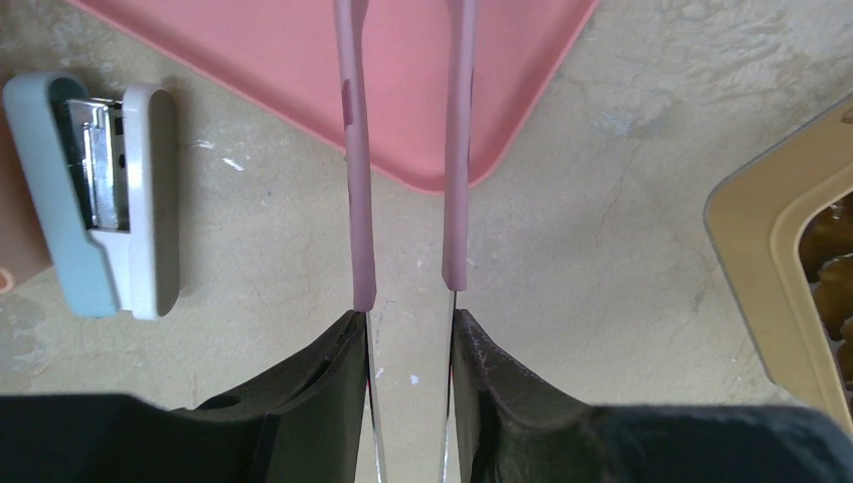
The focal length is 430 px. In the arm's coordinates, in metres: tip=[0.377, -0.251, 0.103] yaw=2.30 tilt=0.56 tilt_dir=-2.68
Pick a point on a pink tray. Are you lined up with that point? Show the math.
Pink tray: at (259, 44)
Where the gripper would land: (390, 245)
Gap right in the picture ≈ -0.056 m
Gap up in the picture ≈ 0.095 m
Picture right, in the arm's axes = (cos(yaw), sin(yaw)) = (cos(2.30), sin(2.30)) = (-0.666, 0.746)
Picture up, in the arm's axes = (-sin(yaw), cos(yaw)) = (-0.746, -0.666)
Move = gap right × picture right + gap up × picture up = -0.056 × (-0.666, 0.746) + 0.095 × (-0.746, -0.666) = (-0.034, -0.105) m
Goal = tip + move = (0.377, -0.251) + (-0.034, -0.105) = (0.343, -0.356) m
Length of the move = √((-0.034)² + (-0.105)²) = 0.110 m
Lined up (within 0.02 m)? 0.110 ≥ 0.02, so no
